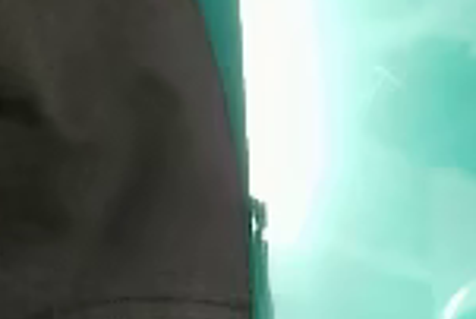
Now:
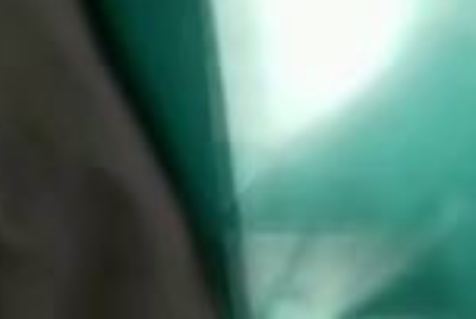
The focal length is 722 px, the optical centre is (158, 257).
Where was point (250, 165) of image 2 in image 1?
[259, 68]
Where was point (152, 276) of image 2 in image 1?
[177, 166]
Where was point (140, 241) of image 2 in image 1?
[169, 136]
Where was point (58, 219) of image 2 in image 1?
[102, 123]
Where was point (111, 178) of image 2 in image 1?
[151, 83]
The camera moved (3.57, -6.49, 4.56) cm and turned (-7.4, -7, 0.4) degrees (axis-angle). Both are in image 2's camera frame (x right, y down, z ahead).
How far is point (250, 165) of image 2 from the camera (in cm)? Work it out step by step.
Match in image 1: (259, 68)
Lens distortion: small
Without the rotation = (259, 68) rotated by (7.4, 7, -0.4) degrees = (356, -43)
Parallax in y = -43 − 165 = -208 px
Pixels from centre = -43 − 257 = -300 px
Depth = (focal length × move down − pixels from centre × move ahead) / parallax = (722 × (-6.49) − (-300) × 4.56) / (-208) = (-4685.78 − (-1368)) / (-208) = -3317.78 / (-208) = 16.0 cm
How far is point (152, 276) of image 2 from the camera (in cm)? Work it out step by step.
Match in image 1: (177, 166)
Lens distortion: small
Without the rotation = (177, 166) rotated by (7.4, 7, -0.4) degrees = (267, 67)
Parallax in y = 67 − 276 = -209 px
Pixels from centre = 67 − 257 = -190 px
Depth = (focal length × move down − pixels from centre × move ahead) / parallax = (722 × (-6.49) − (-190) × 4.56) / (-209) = (-4685.78 − (-866.4)) / (-209) = -3819.38 / (-209) = 18.3 cm
